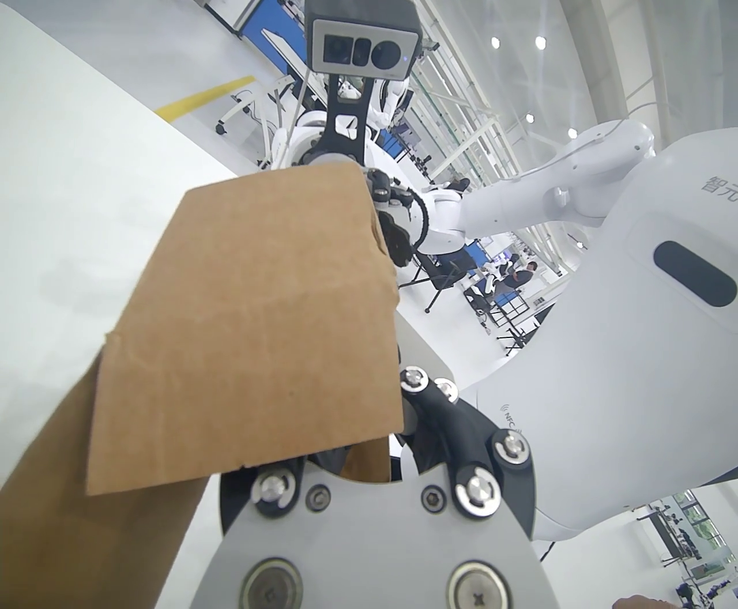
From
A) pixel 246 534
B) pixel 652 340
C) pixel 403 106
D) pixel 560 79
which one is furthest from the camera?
pixel 560 79

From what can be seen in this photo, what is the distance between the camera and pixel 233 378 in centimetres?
6.2

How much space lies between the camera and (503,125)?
521.3 centimetres

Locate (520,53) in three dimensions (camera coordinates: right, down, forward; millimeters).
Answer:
(2457, -4306, 4400)

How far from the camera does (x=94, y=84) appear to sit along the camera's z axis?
0.381 meters

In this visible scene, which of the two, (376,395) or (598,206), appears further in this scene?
(598,206)

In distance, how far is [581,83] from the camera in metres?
4.212

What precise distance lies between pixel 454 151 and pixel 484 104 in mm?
1033

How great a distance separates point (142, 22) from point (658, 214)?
12.381 feet

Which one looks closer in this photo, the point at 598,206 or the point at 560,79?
the point at 598,206

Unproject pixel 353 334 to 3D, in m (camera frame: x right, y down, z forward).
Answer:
(-0.005, 0.007, 0.068)

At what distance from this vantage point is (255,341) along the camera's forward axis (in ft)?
0.216

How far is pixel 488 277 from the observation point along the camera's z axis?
15.798ft

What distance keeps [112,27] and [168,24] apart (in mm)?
1146

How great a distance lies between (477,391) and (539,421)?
101 mm

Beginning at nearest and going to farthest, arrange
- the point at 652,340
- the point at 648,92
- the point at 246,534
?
the point at 246,534 → the point at 652,340 → the point at 648,92

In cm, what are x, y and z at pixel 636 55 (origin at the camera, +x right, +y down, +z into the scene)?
(360.9, -346.4, 327.4)

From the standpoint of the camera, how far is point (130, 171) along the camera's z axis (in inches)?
13.82

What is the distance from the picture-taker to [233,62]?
128.02 inches

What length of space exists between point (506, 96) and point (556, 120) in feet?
3.414

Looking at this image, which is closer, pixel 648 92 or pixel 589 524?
pixel 589 524

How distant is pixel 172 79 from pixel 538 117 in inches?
229.88

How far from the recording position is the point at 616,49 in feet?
11.101
